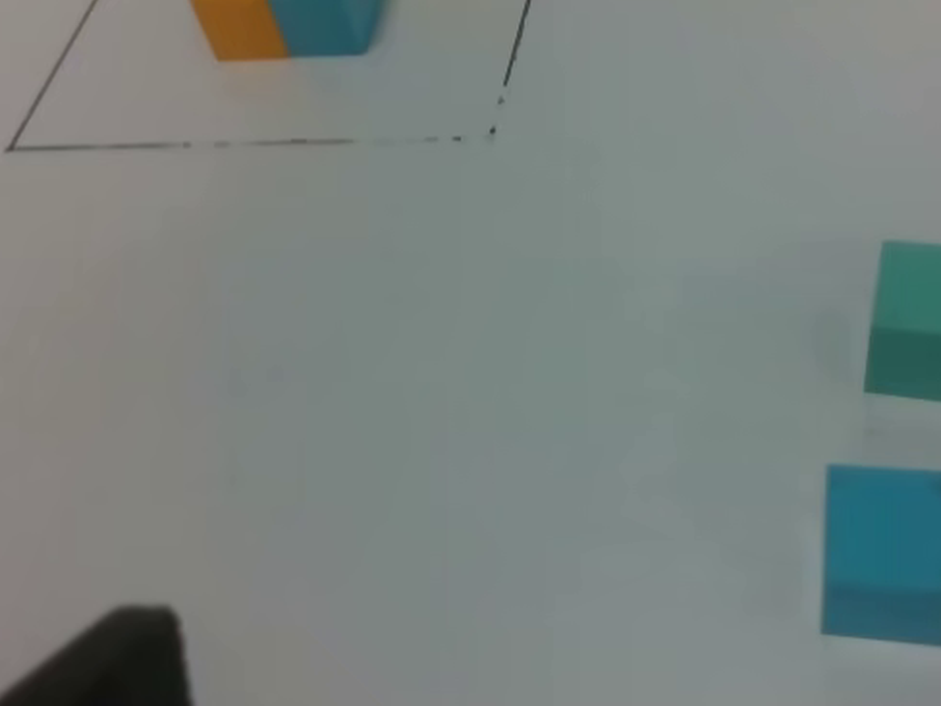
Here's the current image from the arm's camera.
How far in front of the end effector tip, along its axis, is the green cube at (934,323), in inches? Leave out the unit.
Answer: 10.4
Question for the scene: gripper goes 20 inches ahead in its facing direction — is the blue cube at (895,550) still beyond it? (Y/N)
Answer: N
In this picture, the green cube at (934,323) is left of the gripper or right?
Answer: right
